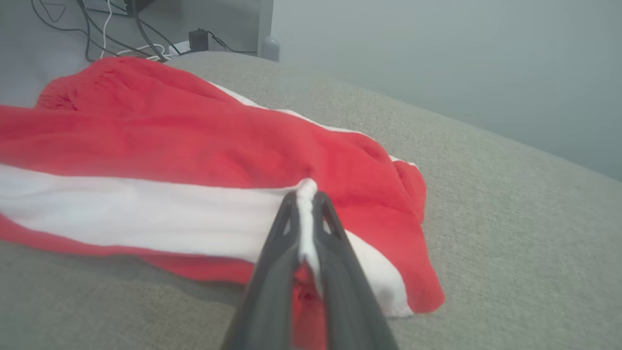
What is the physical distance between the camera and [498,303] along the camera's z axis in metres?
0.146

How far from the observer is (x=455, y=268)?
155 millimetres

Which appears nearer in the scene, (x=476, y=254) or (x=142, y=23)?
(x=476, y=254)

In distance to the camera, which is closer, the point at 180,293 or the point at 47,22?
the point at 180,293

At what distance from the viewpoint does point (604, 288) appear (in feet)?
0.546

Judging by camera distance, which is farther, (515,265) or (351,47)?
(351,47)

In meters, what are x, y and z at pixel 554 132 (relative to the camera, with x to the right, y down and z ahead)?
(0.479, -0.085, 0.513)

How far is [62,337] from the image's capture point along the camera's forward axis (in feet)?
0.343

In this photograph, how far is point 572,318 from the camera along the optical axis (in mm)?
147

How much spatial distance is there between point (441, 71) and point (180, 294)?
0.552m

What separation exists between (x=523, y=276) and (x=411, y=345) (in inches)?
3.69

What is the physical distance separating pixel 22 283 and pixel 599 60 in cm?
71.6

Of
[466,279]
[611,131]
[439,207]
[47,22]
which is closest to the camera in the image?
[466,279]

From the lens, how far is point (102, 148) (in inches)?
5.84

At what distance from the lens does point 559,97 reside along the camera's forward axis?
47.0cm

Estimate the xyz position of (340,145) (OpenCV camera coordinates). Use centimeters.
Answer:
(1.8, -1.8, 16.4)

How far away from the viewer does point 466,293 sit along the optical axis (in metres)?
0.146

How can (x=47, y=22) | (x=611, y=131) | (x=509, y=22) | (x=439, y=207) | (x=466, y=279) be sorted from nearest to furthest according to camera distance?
(x=466, y=279)
(x=439, y=207)
(x=509, y=22)
(x=611, y=131)
(x=47, y=22)

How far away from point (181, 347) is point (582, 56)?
0.646m

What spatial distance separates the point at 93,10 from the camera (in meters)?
1.009

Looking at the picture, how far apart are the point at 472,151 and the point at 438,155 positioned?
0.152 ft

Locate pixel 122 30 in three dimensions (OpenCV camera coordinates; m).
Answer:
(-0.711, -0.545, 0.995)
